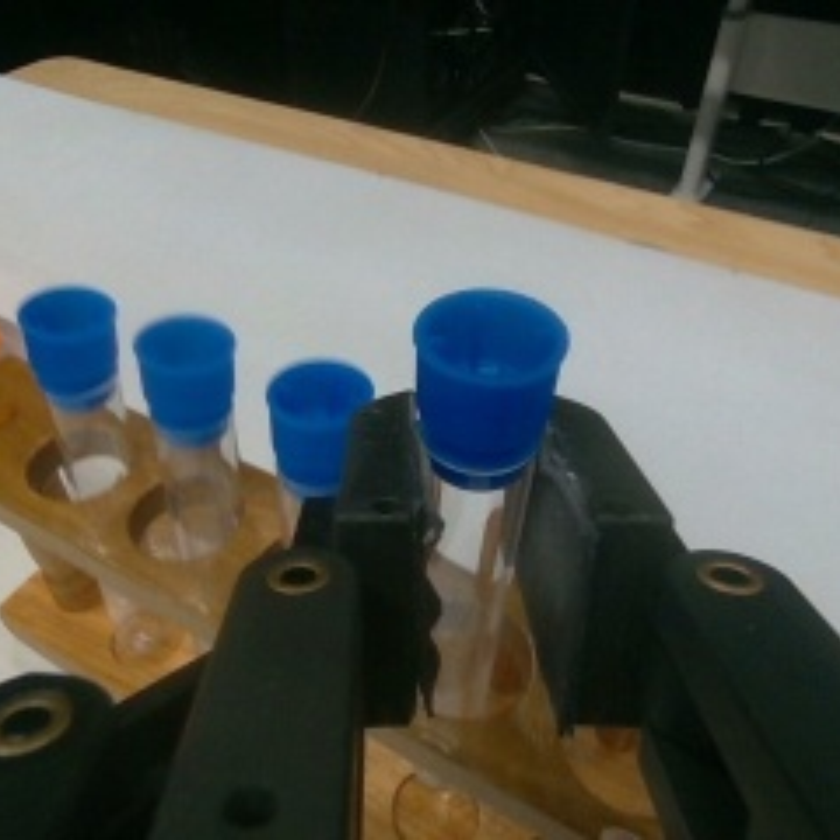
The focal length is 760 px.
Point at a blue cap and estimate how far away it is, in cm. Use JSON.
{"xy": [491, 334], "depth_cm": 7.7}
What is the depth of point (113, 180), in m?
0.44
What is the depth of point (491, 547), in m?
0.09
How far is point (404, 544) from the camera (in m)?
0.07
